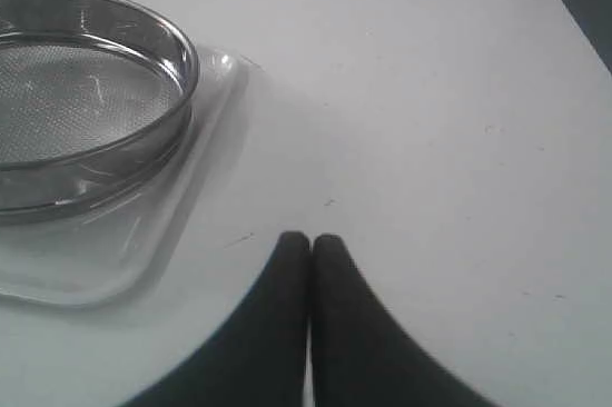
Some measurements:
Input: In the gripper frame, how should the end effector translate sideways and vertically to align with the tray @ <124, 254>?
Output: left: 10.0 cm, down: 9.7 cm
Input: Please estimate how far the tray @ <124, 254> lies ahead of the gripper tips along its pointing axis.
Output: roughly 15.8 cm
